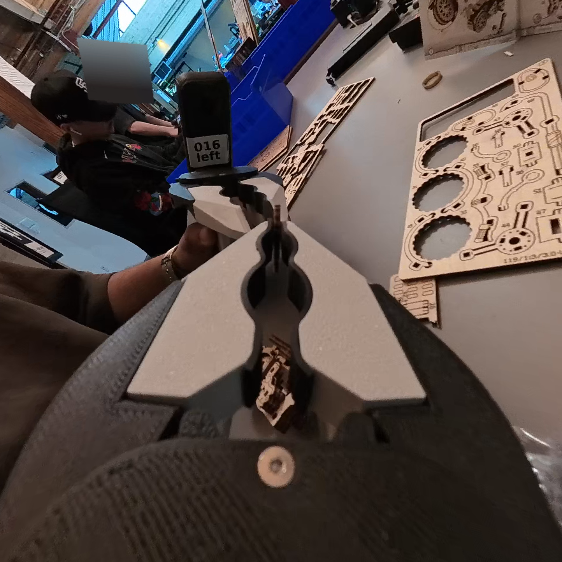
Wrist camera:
the spot at (x=371, y=409) camera depth (inches): 2.6
the spot at (x=312, y=355) camera depth (inches): 3.0
the spot at (x=215, y=308) camera depth (inches): 3.4
the spot at (x=517, y=207) camera depth (inches): 6.5
